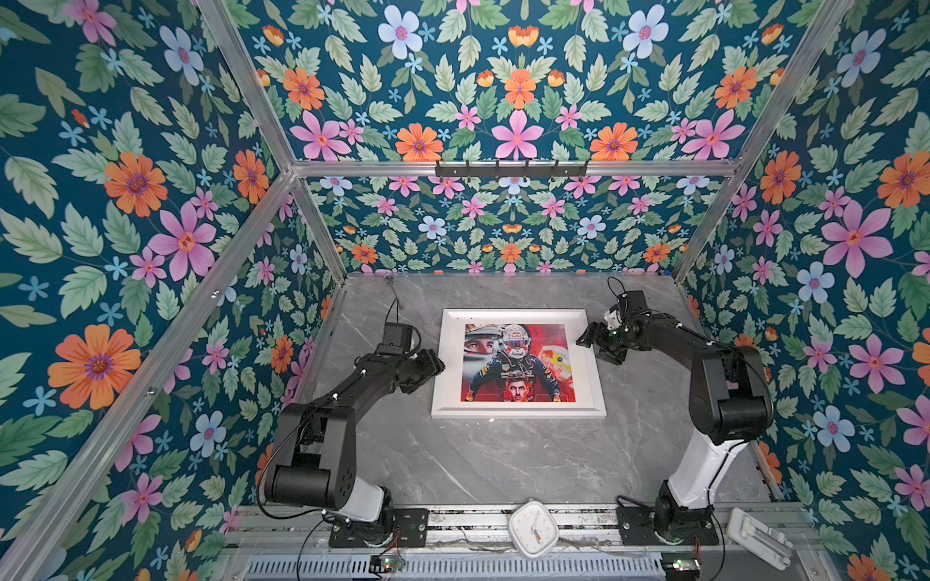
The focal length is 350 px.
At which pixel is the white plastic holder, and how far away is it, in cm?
(744, 528), 72.8 cm
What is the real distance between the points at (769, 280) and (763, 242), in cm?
9.6
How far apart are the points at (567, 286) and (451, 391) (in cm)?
52.8
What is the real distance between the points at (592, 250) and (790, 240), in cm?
51.5
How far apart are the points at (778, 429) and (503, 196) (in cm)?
91.9
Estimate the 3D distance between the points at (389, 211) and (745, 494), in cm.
116.3
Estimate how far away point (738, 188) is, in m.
0.974
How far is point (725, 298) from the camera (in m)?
1.027
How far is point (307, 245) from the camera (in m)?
1.072
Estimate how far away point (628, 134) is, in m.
0.889
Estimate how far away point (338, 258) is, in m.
1.201
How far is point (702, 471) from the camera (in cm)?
58.0
